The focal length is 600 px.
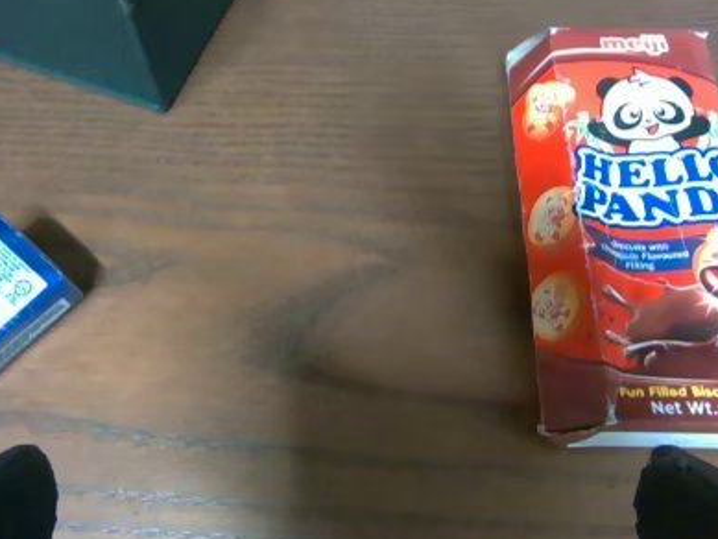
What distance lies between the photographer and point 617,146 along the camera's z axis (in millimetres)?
200

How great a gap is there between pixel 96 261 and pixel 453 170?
141 millimetres

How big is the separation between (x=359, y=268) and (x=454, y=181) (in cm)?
5.4

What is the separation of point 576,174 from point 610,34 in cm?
6.0

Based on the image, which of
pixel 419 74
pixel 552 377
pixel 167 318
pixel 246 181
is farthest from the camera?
pixel 419 74

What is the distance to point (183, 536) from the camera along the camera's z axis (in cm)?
18.5

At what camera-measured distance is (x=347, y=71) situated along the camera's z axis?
10.18 inches

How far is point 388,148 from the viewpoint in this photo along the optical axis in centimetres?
24.4

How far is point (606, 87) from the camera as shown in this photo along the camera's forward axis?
0.677 ft

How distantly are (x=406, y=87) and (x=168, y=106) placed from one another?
10.0 cm

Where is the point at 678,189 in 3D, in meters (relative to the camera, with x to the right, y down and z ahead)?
(0.100, -0.025, 0.190)

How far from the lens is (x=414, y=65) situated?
0.26 metres

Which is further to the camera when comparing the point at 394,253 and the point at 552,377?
the point at 394,253

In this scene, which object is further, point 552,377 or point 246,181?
point 246,181

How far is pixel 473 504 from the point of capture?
0.636 ft

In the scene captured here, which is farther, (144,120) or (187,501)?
(144,120)

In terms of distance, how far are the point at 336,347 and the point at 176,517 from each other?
0.247 feet

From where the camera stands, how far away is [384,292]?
22.0cm

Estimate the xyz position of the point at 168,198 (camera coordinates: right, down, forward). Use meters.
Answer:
(-0.074, -0.028, 0.230)

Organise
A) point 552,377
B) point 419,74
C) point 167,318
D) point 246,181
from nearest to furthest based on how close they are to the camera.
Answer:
point 552,377, point 167,318, point 246,181, point 419,74

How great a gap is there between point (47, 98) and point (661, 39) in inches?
9.42

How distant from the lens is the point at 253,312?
8.44 inches

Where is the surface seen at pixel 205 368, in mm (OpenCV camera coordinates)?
(-53, 34, 206)
